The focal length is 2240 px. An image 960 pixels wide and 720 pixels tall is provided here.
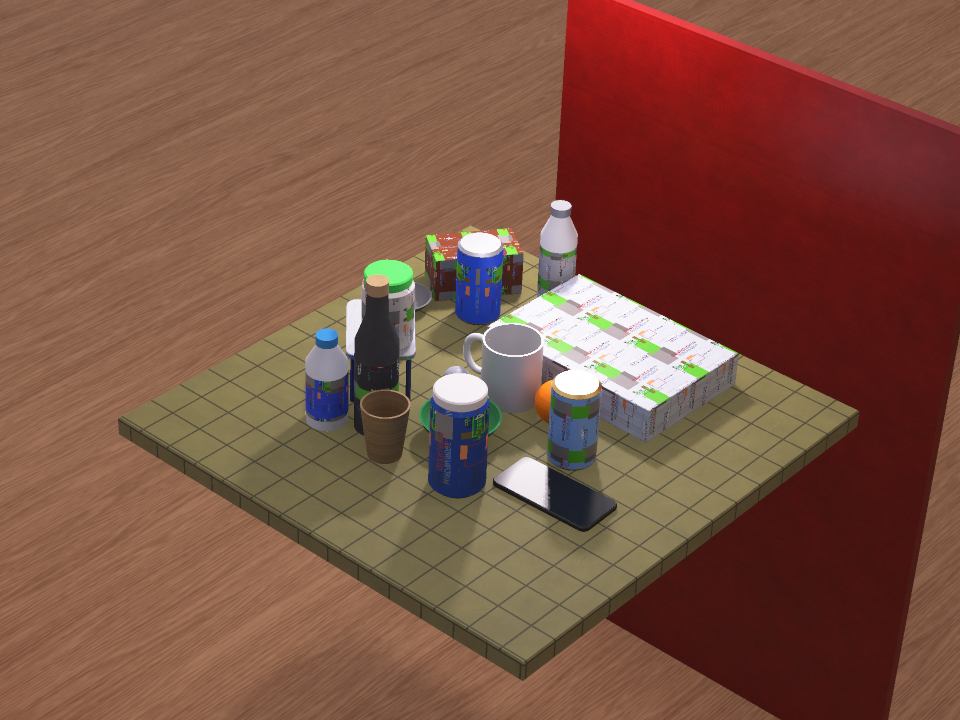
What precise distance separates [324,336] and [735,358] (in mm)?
583

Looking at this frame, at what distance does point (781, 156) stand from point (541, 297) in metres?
0.425

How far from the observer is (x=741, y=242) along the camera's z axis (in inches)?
135.10

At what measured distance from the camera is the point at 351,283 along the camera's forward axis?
492.7 cm

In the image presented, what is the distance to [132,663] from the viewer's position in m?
3.874

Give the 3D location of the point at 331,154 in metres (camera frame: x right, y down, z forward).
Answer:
(-0.359, -0.497, 5.411)

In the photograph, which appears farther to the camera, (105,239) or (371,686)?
(105,239)

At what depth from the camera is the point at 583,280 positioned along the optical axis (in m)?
3.263

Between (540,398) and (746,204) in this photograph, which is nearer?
(540,398)

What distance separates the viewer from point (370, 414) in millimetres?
2916

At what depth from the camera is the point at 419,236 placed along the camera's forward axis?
5105 millimetres

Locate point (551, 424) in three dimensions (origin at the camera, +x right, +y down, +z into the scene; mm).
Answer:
(94, 85, 2943)

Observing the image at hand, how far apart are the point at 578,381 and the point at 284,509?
41.7 centimetres

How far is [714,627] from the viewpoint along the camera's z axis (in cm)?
383.2

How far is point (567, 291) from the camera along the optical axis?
3.236m

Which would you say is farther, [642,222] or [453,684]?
[453,684]

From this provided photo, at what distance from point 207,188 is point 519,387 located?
235.3cm
